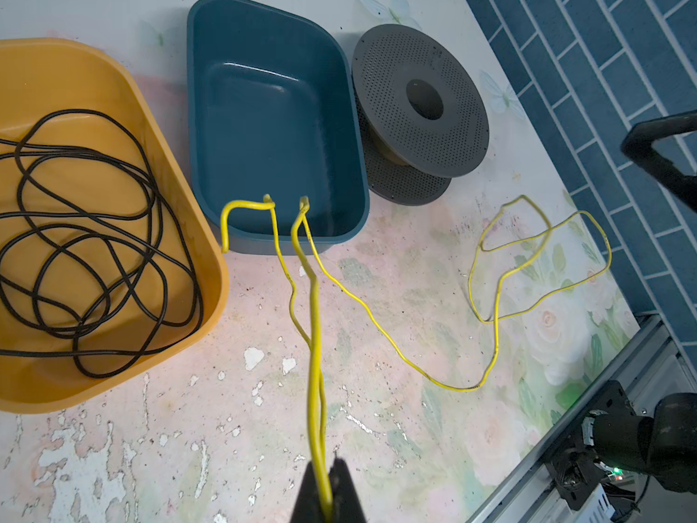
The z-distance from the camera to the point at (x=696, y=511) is 19.7 in.
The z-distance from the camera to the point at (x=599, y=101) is 24.1 in.
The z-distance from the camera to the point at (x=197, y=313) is 11.0 in.
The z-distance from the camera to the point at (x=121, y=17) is 13.5 in.
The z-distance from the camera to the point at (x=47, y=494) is 7.8 in.
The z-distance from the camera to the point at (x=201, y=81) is 13.9 in.
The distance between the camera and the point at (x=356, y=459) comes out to 11.8 in.
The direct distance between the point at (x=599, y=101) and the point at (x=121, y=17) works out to 28.7 in.
